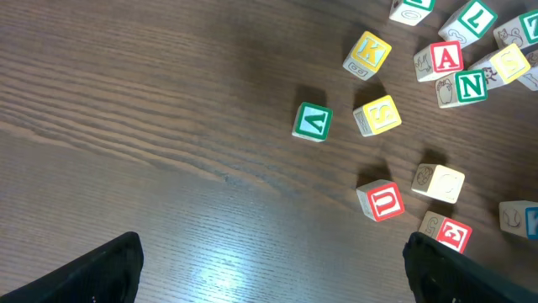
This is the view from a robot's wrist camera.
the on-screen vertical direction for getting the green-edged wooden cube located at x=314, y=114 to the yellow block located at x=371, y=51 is up
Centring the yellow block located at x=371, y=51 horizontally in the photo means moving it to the left.
